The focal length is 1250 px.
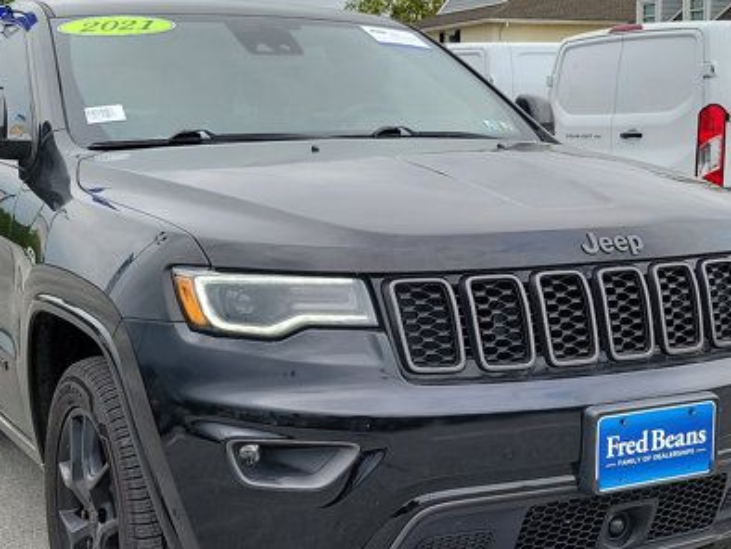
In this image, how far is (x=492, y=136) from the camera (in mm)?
4025

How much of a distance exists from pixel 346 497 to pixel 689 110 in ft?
24.5

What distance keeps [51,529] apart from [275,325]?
3.67ft

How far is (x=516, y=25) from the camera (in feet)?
158

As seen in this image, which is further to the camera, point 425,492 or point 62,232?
point 62,232

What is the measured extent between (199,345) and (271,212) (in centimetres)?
36

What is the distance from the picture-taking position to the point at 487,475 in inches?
98.6

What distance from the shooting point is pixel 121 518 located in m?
2.74

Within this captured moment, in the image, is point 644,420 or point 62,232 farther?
point 62,232

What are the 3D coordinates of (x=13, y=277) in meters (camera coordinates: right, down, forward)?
(-0.98, 0.01, 3.49)

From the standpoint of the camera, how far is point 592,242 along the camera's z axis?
2716 millimetres

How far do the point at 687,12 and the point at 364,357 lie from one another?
1670 inches

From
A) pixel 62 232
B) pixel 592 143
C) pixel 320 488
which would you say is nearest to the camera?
pixel 320 488

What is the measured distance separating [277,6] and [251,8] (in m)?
0.14

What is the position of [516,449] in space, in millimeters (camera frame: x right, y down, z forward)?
(306, 355, 2511)

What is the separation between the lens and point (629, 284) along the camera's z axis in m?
2.74

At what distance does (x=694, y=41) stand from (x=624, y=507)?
724 centimetres

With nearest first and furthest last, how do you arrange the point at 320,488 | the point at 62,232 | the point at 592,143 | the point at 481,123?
the point at 320,488 < the point at 62,232 < the point at 481,123 < the point at 592,143

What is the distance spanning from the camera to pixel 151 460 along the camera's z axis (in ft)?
8.57

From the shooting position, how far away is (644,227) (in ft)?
9.21

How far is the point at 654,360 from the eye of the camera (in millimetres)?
2735

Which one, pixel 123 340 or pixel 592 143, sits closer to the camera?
pixel 123 340

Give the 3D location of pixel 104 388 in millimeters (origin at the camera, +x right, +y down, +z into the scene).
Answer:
(-587, 257, 2811)
